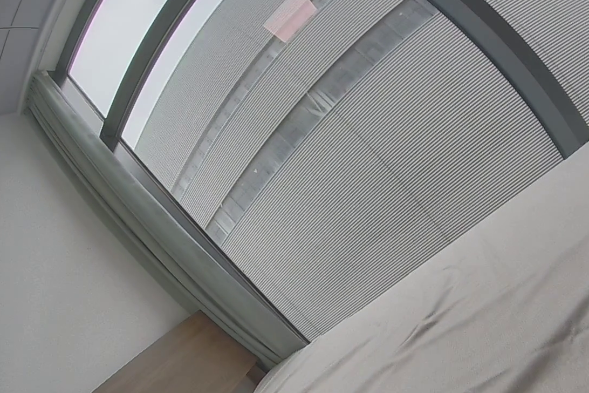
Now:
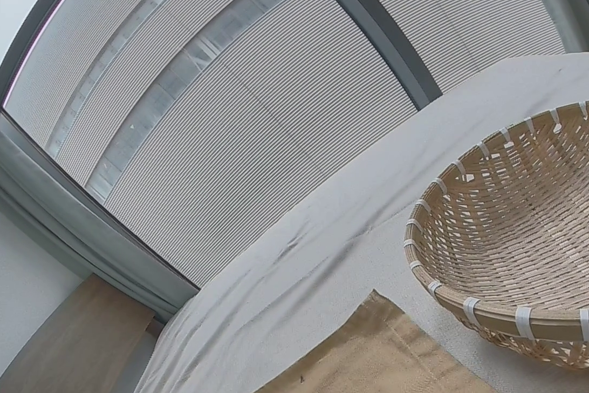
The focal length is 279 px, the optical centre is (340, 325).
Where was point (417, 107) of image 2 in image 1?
[563, 154]
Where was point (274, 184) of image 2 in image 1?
[400, 238]
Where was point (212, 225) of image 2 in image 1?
[329, 278]
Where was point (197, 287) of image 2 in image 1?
[305, 340]
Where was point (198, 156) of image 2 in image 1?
[318, 203]
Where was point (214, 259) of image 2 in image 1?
[327, 313]
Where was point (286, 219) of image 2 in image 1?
[416, 282]
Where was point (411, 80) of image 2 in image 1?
[559, 121]
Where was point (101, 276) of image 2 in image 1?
[207, 315]
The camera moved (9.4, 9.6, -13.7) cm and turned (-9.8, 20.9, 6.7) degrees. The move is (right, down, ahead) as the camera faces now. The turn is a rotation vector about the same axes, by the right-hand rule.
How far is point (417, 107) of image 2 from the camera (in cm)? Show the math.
Match in image 1: (563, 154)
Lens distortion: too large to triangulate
Estimated depth: about 96.0 cm
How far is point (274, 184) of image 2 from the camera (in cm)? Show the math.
Match in image 1: (400, 238)
Lens distortion: too large to triangulate
Estimated depth: about 110.9 cm
